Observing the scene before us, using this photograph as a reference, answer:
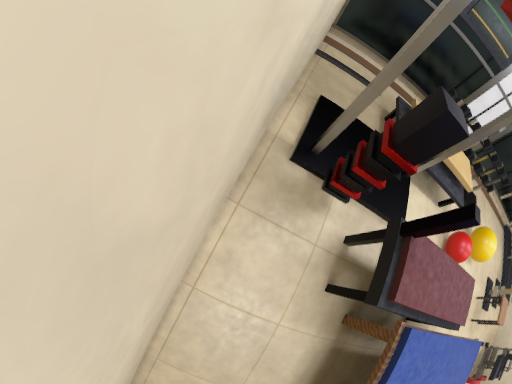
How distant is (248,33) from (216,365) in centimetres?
181.5

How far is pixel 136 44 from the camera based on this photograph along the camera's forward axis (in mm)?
86

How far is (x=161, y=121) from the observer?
17.0cm

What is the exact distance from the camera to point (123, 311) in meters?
0.299

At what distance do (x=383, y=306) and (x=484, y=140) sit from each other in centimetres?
284.0

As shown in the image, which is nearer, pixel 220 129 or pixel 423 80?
pixel 220 129

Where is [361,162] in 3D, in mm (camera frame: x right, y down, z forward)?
(613, -171, 1096)

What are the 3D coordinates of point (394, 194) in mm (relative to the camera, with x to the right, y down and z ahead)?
(1438, 26, 1834)

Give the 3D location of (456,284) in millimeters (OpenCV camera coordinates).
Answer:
(1549, 715, 955)

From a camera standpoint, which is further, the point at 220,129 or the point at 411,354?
the point at 411,354

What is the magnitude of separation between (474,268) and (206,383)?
4.438 meters

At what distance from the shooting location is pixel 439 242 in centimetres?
194.7

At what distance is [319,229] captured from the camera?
1639mm

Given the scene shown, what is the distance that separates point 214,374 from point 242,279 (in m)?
0.842

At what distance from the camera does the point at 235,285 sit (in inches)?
54.66

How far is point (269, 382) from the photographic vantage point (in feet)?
3.900

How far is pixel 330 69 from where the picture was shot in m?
2.298

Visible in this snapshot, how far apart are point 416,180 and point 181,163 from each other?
2.816 meters

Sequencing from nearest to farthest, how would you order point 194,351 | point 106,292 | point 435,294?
point 106,292 → point 435,294 → point 194,351

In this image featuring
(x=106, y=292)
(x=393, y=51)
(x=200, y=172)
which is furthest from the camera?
(x=393, y=51)

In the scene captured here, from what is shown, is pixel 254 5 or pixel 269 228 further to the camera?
pixel 269 228

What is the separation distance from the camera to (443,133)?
0.599 meters

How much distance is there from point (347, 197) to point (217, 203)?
3.111ft
